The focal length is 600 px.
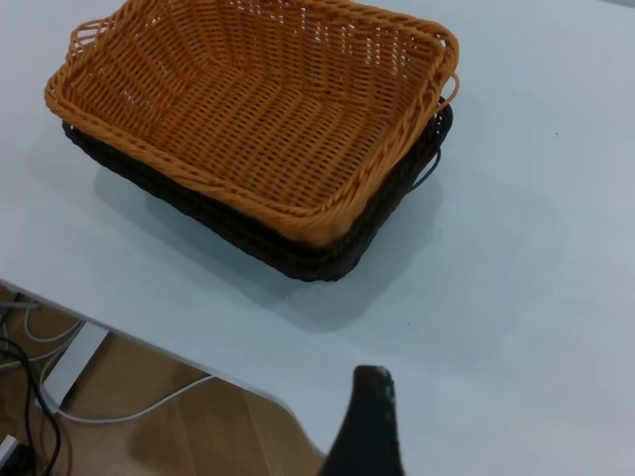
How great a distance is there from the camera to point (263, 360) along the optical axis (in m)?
0.486

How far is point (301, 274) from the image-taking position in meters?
0.442

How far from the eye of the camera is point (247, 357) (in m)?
0.488

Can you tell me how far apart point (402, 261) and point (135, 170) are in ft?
0.771

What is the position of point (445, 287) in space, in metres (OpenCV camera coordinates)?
(0.112, 0.037, 0.507)

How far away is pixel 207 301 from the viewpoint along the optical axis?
20.38 inches

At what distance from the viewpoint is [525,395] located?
1.515 ft

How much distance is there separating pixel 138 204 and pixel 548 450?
405 millimetres

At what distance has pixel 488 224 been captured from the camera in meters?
0.535

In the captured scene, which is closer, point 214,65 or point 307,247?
point 307,247

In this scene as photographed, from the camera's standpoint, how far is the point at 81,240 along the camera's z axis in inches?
21.95

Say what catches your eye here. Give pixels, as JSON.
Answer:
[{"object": "wooden floor", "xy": [150, 426]}]

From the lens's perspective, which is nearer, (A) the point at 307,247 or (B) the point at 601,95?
(A) the point at 307,247

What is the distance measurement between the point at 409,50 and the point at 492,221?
166 millimetres

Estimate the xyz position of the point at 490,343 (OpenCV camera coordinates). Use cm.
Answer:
(14.3, 8.1, 48.5)

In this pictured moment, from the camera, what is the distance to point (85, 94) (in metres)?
0.524

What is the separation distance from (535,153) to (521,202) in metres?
0.058
